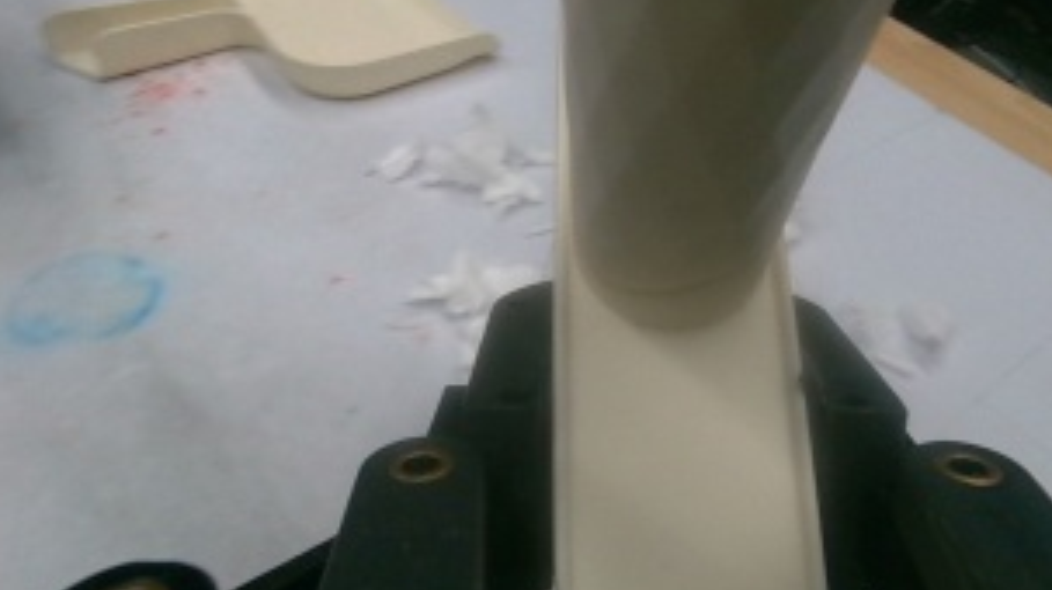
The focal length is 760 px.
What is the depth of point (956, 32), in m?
1.744
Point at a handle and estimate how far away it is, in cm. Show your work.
Pixel: (109, 39)
Opposite edges: (52, 51), (247, 17)
Size in pixels = √((247 − 52)² + (51 − 17)²) = 198 px
Physical size ≈ 8.8 cm
Depth = focal length × physical size ÷ size in pixels = 760 × 8.8 ÷ 198 = 33.8 cm
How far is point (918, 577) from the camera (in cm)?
6.9
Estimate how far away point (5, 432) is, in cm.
23.0
